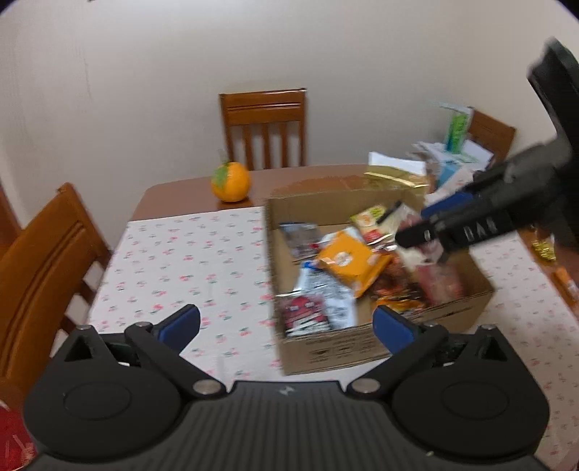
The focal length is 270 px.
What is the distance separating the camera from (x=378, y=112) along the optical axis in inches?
47.20

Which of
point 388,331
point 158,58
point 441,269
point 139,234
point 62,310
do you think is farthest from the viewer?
point 158,58

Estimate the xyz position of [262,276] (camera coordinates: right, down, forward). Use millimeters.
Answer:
(-33, 46, 372)

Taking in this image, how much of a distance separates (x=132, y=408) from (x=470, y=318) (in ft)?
1.085

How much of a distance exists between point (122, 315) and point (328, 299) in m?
0.276

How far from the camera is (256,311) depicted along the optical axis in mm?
326

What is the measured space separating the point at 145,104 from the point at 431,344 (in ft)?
4.401

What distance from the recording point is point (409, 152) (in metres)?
1.354

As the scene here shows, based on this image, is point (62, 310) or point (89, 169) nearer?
point (62, 310)

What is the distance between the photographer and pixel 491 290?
0.234m

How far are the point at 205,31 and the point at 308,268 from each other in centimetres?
112.7

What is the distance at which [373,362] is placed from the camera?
0.265m

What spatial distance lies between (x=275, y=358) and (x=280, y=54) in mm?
1184

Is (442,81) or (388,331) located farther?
(442,81)

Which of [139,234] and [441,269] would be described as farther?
[139,234]

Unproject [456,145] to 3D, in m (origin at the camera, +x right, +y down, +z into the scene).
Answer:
(0.835, -0.478, 1.068)

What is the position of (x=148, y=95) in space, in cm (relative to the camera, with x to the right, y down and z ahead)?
(-62.8, -67.6, 97.7)

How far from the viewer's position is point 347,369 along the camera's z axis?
0.261 meters

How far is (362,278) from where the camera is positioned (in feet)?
0.967

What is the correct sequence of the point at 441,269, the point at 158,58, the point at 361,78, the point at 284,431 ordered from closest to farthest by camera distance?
1. the point at 284,431
2. the point at 441,269
3. the point at 158,58
4. the point at 361,78

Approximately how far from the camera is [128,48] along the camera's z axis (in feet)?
2.637

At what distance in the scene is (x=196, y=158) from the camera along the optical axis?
1.225 meters

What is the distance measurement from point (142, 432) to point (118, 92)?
1378 millimetres
